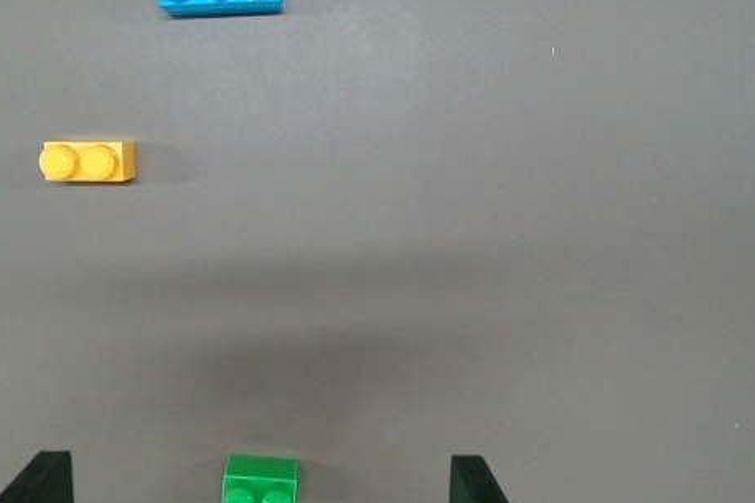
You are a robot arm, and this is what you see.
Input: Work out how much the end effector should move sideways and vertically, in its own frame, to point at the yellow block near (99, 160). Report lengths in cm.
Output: 14.9 cm to the left and 8.4 cm up
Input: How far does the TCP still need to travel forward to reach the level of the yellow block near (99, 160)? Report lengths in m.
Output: 0.336 m
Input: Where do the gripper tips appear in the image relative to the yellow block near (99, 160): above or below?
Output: below
